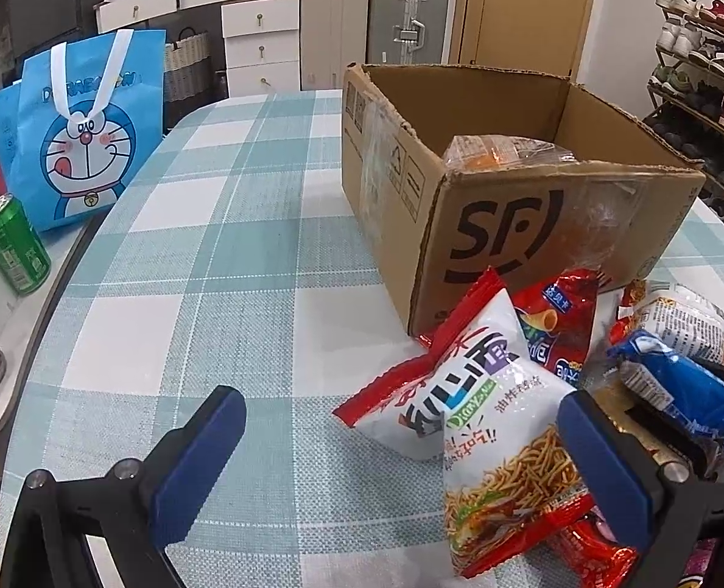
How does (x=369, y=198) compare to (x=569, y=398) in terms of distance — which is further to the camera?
(x=369, y=198)

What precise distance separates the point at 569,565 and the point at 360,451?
0.413 ft

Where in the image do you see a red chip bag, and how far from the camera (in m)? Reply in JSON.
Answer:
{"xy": [558, 327], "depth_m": 0.174}

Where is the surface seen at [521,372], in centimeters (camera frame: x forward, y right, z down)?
(13.0, 6.0, 3.0)

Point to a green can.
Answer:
(16, 245)

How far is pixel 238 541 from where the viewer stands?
0.494 ft

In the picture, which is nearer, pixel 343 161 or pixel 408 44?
pixel 343 161

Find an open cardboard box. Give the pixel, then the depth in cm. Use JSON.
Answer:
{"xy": [509, 205], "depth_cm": 16.5}

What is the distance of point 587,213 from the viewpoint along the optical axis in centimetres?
18.1

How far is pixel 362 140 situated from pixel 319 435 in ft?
0.650

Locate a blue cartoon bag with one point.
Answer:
[83, 132]

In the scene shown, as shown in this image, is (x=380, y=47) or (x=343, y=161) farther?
(x=380, y=47)

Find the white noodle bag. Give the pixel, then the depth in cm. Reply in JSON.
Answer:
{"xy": [491, 418], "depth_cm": 12.6}

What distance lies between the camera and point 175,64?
156.0cm

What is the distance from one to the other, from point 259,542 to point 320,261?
7.99 inches

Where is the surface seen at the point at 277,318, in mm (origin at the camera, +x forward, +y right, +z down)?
(250, -58, 17)

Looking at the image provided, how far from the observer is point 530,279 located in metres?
0.214

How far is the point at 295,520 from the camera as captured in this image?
0.161 m

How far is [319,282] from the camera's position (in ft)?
0.897

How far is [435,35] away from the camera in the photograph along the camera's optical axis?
1.523 meters

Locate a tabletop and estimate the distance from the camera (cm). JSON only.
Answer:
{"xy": [217, 241], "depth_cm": 30.4}

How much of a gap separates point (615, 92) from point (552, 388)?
3.208 m

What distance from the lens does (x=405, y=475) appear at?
17.8 centimetres
